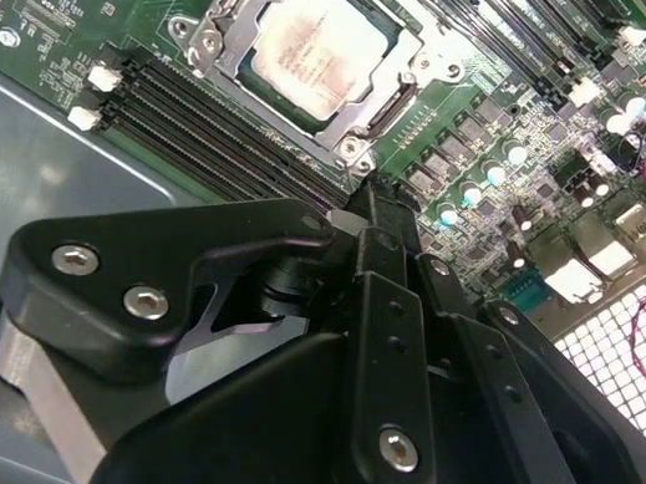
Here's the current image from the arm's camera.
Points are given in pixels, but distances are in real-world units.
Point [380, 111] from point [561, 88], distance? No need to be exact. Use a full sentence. In the real scene, point [380, 111] and point [561, 88] are separated by 0.07 m, point to point.
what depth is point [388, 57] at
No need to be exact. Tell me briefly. The range from the camera to point [388, 57] is 0.19 m.
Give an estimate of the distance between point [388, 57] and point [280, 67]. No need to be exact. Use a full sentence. A straight line from point [388, 57] to point [280, 67] would be 0.04 m long.
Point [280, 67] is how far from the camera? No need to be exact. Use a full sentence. Relative to the camera, point [280, 67] sits at a depth of 0.19 m.
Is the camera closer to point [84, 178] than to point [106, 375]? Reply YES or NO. NO
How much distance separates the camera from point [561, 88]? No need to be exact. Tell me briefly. Point [561, 88] lies at roughly 0.18 m from the camera.
